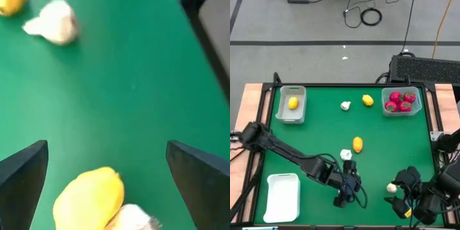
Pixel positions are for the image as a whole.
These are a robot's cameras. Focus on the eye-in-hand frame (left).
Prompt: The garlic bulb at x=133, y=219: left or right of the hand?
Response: right

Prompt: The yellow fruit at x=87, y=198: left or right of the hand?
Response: left

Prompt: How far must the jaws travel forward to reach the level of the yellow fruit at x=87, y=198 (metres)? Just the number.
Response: 0.035

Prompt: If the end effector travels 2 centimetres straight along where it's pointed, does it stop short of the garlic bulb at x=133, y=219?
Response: Yes.

